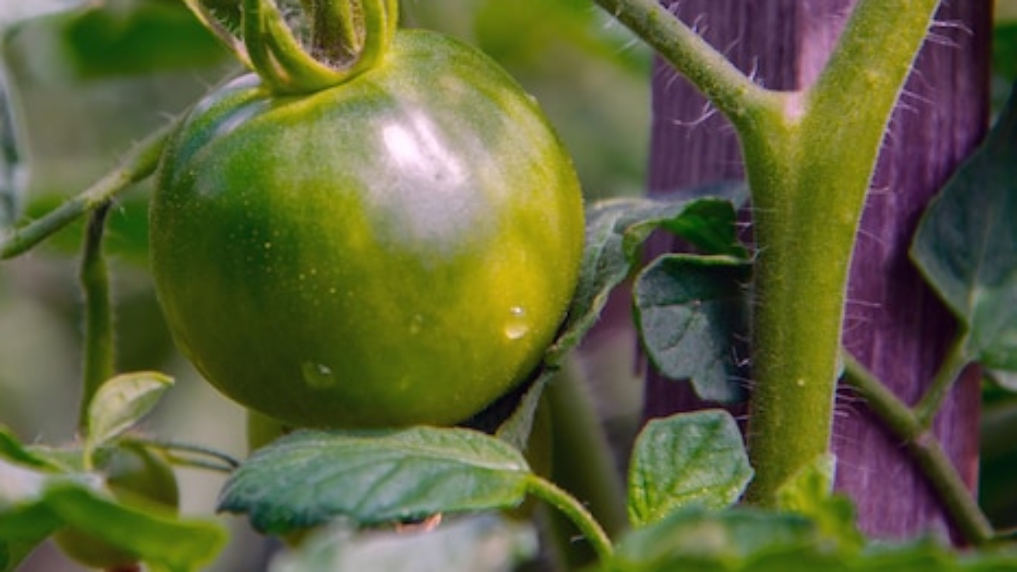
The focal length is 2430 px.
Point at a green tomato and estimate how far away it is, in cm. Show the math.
Pixel: (369, 241)
Opposite edges: (156, 280), (579, 201)
Apparent size = sqrt((579 - 156)^2 + (280 - 201)^2) = 430 px
True size: about 5.3 cm
Depth = focal length * true size / apparent size = 2430 * 5.3 / 430 = 30.0 cm
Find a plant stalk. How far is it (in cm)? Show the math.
Pixel: (97, 313)
Opposite edges: (84, 433), (101, 206)
Apparent size = sqrt((101 - 84)^2 + (433 - 206)^2) = 228 px
True size: about 3.2 cm
Depth = focal length * true size / apparent size = 2430 * 3.2 / 228 = 34.1 cm
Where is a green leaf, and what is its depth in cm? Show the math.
Pixel: (374, 477)
Opposite edges: (221, 492), (527, 468)
Apparent size = sqrt((527 - 221)^2 + (492 - 468)^2) = 307 px
True size: about 3.6 cm
Depth = focal length * true size / apparent size = 2430 * 3.6 / 307 = 28.5 cm
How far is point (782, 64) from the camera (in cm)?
34.4
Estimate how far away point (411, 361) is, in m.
0.30
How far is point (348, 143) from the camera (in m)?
0.30
